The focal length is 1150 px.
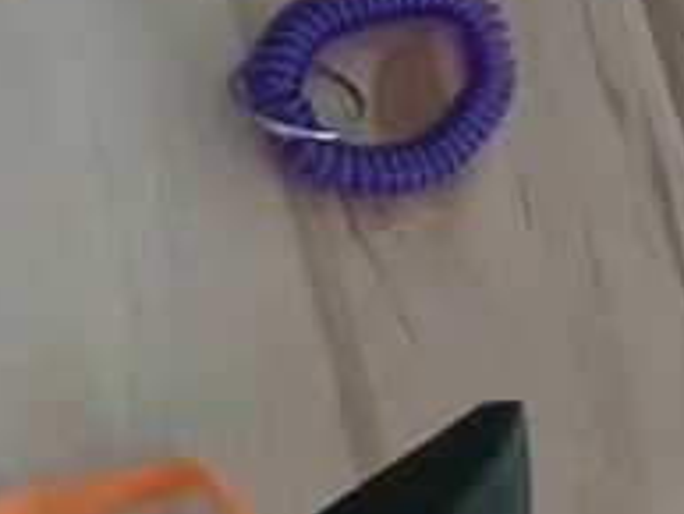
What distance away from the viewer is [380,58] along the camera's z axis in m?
0.232

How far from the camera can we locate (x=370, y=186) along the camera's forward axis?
0.715ft

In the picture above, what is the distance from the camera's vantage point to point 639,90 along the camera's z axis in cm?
25.3

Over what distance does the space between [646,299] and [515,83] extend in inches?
2.12

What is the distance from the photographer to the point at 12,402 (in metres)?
0.194

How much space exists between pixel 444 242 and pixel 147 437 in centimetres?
6.5

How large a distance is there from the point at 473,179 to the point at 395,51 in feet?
0.098

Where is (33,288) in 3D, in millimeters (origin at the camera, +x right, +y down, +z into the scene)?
(-46, 5, 200)

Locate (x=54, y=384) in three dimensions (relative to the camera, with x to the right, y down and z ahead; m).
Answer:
(-0.042, 0.020, 0.196)

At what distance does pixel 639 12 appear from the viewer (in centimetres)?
26.0

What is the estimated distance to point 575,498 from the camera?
219mm

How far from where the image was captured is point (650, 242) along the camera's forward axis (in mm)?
242

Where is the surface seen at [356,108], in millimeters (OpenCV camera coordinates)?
(4, -28, 226)

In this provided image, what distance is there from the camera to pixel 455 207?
9.01 inches

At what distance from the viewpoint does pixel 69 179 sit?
207 millimetres
